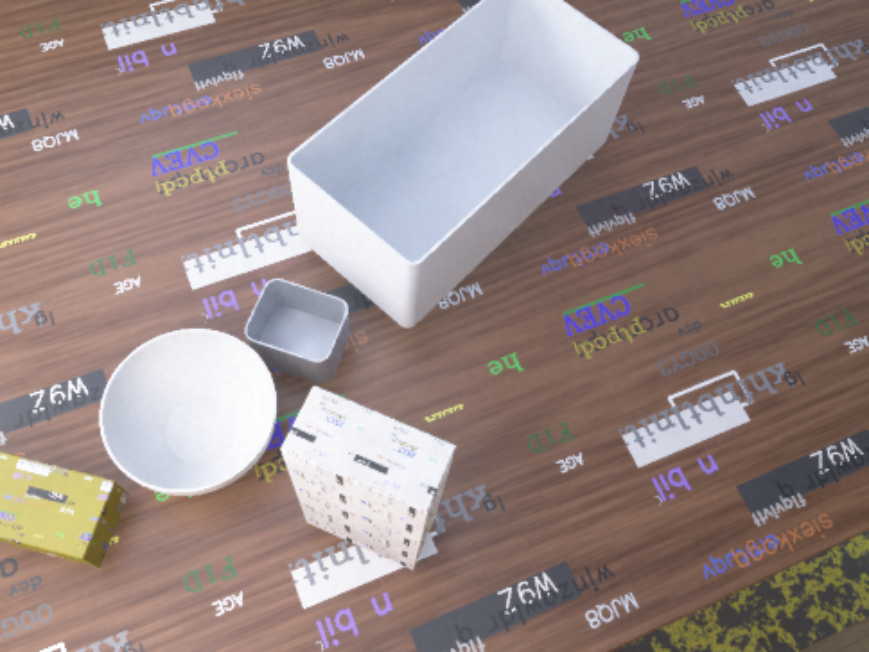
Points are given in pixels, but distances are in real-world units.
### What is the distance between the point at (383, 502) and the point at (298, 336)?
30.3 centimeters.

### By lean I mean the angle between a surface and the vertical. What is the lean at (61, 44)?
90 deg.

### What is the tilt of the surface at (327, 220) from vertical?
0 deg.

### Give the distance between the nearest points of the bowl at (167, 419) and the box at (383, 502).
5.2 centimeters.

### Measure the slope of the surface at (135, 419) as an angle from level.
45 deg.

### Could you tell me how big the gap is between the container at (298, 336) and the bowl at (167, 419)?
0.7 centimeters.

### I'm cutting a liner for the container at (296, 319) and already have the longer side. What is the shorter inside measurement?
6.4 centimeters.

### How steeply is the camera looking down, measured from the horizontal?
65 deg.

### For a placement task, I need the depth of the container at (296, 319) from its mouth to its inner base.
5.4 centimeters.

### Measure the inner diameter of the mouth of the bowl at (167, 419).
14.4 centimeters.

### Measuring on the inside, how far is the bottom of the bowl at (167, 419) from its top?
5.9 centimeters.

